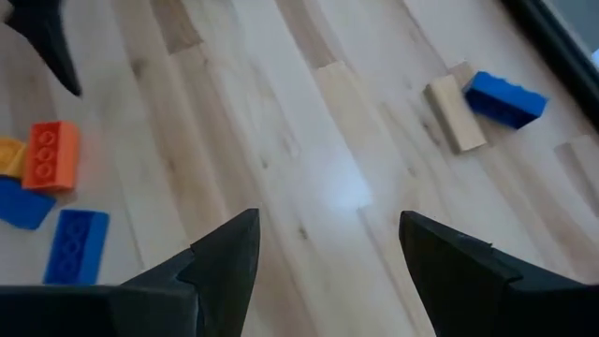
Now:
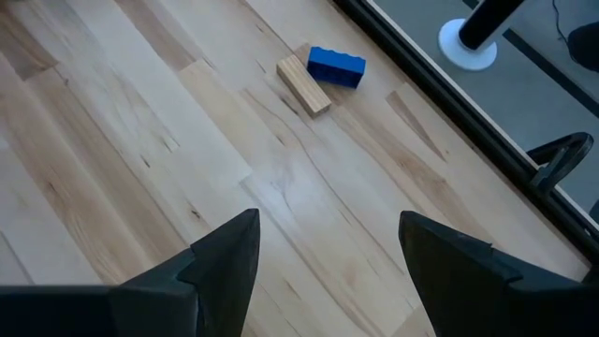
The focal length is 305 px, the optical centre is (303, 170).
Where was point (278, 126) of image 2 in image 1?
[412, 155]
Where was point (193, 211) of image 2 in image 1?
[301, 229]
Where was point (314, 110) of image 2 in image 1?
[463, 148]
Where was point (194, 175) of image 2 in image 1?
[309, 188]
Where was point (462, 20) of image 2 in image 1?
out of view
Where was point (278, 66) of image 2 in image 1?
[429, 86]
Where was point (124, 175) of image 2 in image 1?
[239, 170]
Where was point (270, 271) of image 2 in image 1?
[370, 321]
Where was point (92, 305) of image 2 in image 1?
on the gripper
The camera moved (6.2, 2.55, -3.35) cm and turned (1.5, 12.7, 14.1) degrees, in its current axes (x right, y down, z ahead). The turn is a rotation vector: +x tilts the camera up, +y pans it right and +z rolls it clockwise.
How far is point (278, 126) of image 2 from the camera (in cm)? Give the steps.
Match in image 1: (412, 155)
Lens distortion: small
With the camera's turn undone = (412, 155) rotated by (-1.5, -12.7, -14.1) degrees = (335, 147)
Shift in x = 335 - 278 = 57 px
Pixels from centre = 335 - 303 = 32 px
Depth = (focal length * move right - pixels from centre * move ahead) / shift = (305 * 6.2 - 32 * (-3.35)) / 57 = (1891 - (-107.2)) / 57 = 1998.2 / 57 = 35.1 cm
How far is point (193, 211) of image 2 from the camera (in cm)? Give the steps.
Match in image 1: (301, 229)
Lens distortion: small
With the camera's turn undone = (301, 229) rotated by (-1.5, -12.7, -14.1) degrees = (249, 246)
Shift in x = 249 - 193 = 56 px
Pixels from centre = 249 - 303 = -54 px
Depth = (focal length * move right - pixels from centre * move ahead) / shift = (305 * 6.2 - (-54) * (-3.35)) / 56 = (1891 - 180.9) / 56 = 1710.1 / 56 = 30.5 cm
